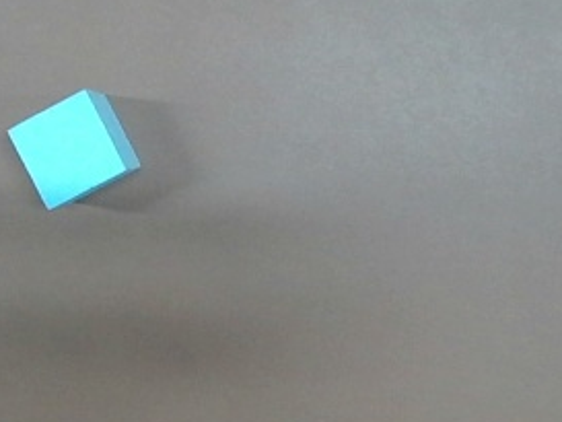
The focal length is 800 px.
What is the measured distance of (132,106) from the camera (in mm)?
571

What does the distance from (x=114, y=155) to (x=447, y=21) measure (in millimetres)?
248

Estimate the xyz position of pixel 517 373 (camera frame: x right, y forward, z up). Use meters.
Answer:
(0.171, 0.584, -0.118)

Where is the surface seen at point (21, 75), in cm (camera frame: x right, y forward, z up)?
(-18.8, 57.0, 9.8)

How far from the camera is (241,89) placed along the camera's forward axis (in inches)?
22.38

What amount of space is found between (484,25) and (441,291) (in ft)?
0.621

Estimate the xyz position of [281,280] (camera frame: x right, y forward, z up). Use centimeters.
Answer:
(-0.1, 58.1, -5.1)

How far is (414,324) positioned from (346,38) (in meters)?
0.210

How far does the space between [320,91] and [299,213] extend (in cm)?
8.7

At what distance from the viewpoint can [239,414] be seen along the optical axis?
59.1cm

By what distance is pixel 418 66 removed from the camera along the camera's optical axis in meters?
0.565

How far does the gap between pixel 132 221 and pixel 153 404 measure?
5.45 inches

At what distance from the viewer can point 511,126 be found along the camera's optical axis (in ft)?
1.863

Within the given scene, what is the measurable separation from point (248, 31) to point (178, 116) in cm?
7.8

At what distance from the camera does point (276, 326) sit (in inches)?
22.98

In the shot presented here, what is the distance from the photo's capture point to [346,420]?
1.934ft

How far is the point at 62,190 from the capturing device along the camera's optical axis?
0.514m

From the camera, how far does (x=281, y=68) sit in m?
0.567
